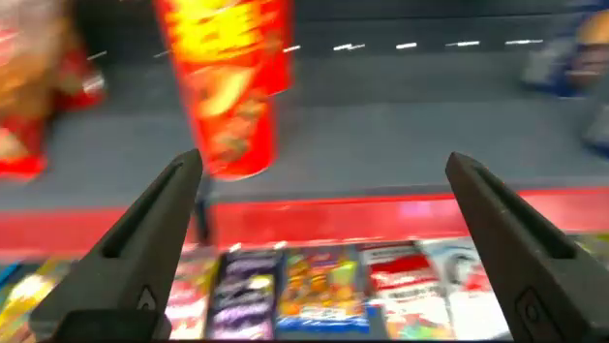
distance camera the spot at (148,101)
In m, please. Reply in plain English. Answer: Close to 0.39 metres.
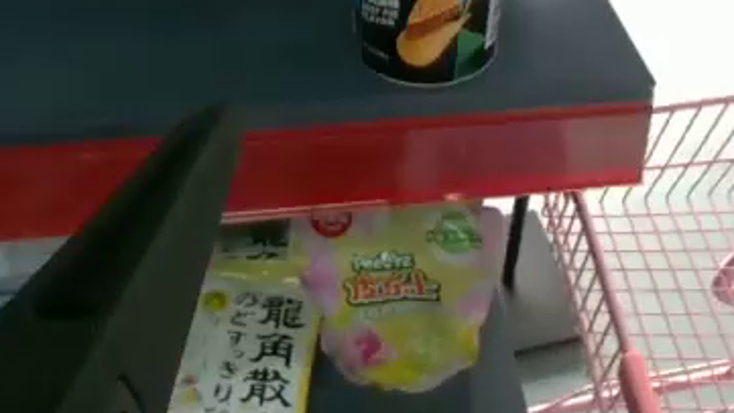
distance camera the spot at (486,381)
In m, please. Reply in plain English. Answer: Close to 0.65 metres.
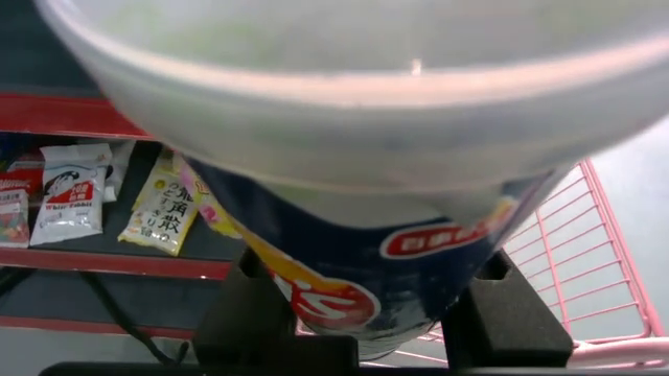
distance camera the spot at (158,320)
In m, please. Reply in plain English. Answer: Close to 1.05 metres.
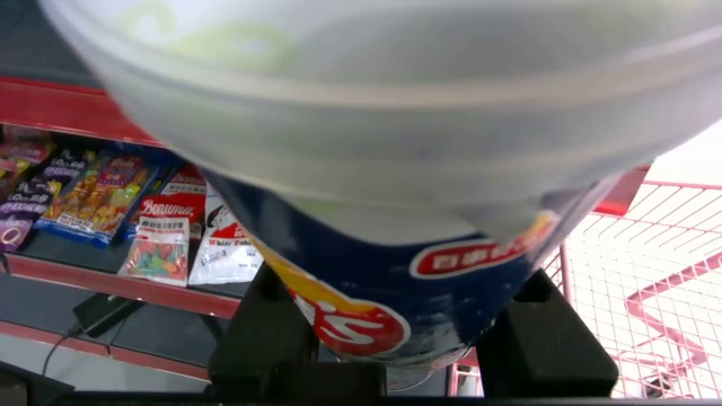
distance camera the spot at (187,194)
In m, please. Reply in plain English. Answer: Close to 0.73 metres.
